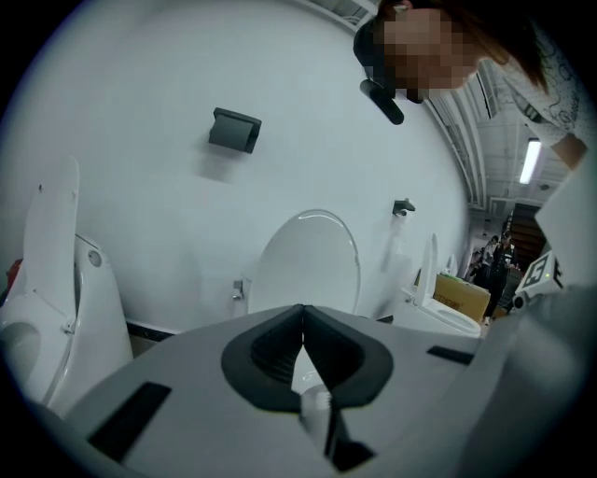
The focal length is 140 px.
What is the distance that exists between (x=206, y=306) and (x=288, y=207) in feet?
1.965

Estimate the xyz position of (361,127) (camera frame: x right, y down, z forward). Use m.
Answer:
(0.365, -0.659, 0.670)

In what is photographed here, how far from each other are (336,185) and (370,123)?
1.733 feet

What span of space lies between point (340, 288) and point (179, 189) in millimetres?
685

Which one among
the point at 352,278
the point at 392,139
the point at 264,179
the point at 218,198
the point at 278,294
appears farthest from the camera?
the point at 392,139

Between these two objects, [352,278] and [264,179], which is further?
[264,179]

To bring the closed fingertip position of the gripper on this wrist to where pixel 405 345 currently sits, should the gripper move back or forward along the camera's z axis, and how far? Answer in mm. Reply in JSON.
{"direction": "back", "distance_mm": 66}

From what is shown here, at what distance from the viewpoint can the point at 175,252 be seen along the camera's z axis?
0.464 m

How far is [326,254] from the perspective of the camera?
0.404 m

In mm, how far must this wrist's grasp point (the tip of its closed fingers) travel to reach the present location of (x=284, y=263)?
241

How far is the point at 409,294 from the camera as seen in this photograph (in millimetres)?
818

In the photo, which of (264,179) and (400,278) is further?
(400,278)

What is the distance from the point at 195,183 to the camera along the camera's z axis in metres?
0.449

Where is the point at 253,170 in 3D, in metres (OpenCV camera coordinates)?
(-0.189, -0.275, 0.522)

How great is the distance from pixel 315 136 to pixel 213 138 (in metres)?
0.453

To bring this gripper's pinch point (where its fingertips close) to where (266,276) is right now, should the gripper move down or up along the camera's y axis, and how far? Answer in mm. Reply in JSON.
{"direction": "down", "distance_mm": 40}

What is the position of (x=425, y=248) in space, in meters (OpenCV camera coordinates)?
(0.908, 0.077, 0.817)

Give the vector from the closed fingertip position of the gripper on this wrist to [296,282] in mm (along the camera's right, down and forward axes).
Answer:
(-18, 64, 253)

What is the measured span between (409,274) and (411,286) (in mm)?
127

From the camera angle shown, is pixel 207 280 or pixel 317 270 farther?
pixel 207 280

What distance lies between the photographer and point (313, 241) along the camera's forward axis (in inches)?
15.16

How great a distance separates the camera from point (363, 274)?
89.8cm

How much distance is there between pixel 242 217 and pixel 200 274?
0.313 meters

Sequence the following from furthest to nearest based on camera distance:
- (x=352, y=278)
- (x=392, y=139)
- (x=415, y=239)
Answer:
(x=415, y=239) → (x=392, y=139) → (x=352, y=278)

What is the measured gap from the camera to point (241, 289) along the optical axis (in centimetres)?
33.0

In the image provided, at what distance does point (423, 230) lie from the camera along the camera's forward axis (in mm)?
1167

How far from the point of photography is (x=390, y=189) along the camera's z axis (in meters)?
0.850
